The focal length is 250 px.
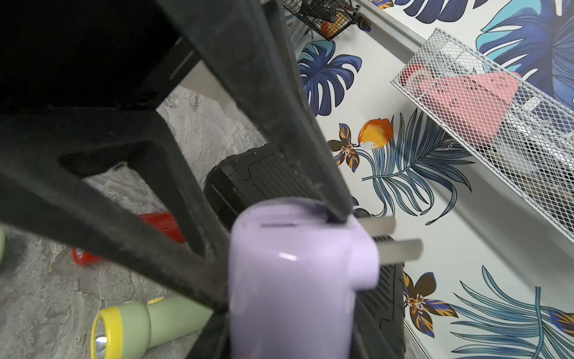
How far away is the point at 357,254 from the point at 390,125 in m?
0.593

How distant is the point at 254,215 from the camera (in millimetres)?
77

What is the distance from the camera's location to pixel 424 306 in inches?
22.03

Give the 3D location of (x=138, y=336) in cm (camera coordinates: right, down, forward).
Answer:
(-12.6, 12.3, 22.3)

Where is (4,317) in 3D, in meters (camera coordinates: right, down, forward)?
(-0.224, 0.101, 0.209)

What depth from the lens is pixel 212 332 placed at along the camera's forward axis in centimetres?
7.6

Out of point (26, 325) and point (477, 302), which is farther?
point (477, 302)

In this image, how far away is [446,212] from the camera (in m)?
0.522

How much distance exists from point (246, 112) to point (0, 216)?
71mm

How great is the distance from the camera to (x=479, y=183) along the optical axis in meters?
0.480

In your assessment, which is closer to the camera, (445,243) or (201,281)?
(201,281)

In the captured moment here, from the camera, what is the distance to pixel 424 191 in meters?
0.549

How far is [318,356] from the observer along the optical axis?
6.9 cm

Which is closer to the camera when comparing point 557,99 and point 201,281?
point 201,281

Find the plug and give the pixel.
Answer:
(396, 245)

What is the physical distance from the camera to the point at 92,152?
8.4 cm

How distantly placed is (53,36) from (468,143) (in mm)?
466

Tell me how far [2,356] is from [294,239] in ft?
0.887
